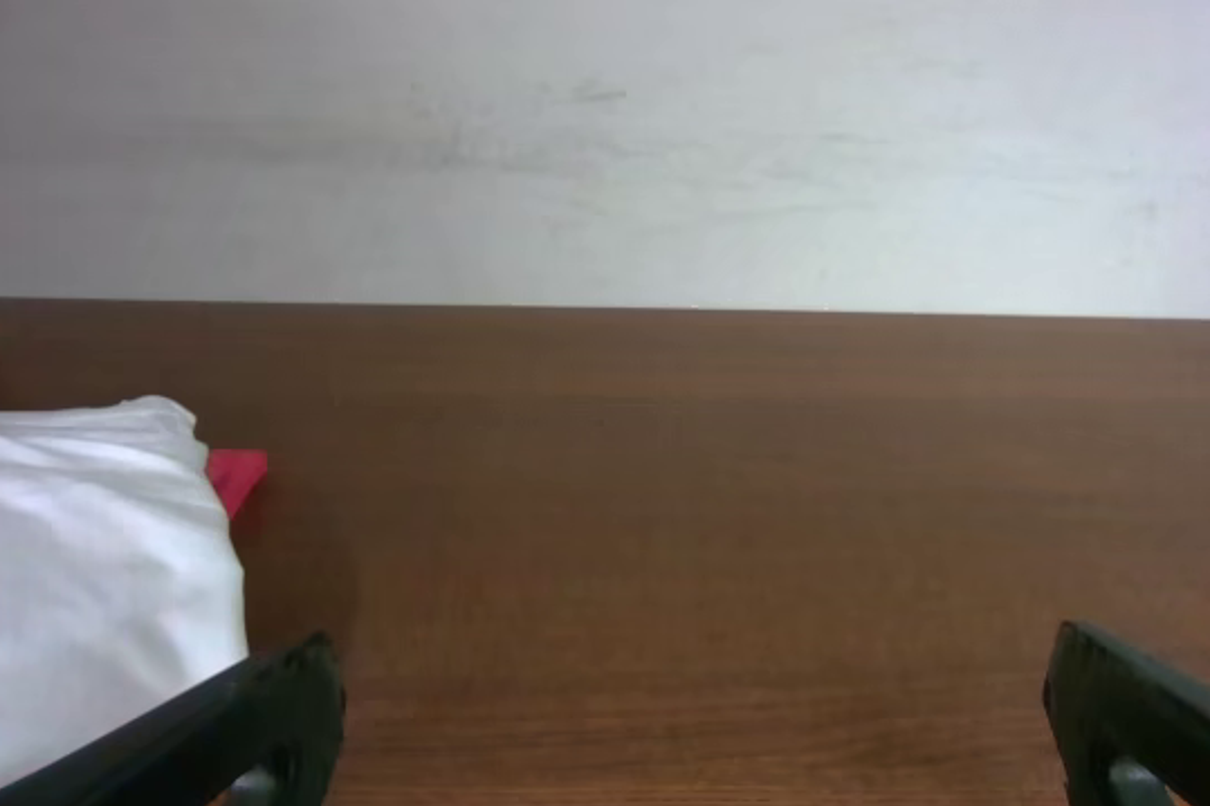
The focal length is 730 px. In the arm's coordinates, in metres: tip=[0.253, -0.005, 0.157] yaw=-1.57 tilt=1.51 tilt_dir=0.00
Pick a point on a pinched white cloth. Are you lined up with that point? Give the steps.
Pinched white cloth: pixel (111, 575)
Going straight down, the gripper lands: below the picture
Offset right in the picture ≈ -0.203 m
Offset up in the picture ≈ 0.124 m
Picture right, in the arm's axes = (cos(yaw), sin(yaw)) = (cos(-1.57), sin(-1.57)) = (0.001, -1.000)
Picture up, in the arm's axes = (-sin(yaw), cos(yaw)) = (1.000, 0.001)
Move = offset right × picture right + offset up × picture up = -0.203 × (0.001, -1.000) + 0.124 × (1.000, 0.001) = (0.124, 0.203) m
New position = tip + move = (0.253, -0.005) + (0.124, 0.203) = (0.377, 0.198) m
Distance to move = √(0.124² + 0.203²) = 0.238 m
Lined up (within 0.02 m)? 0.238 ≥ 0.02, so no
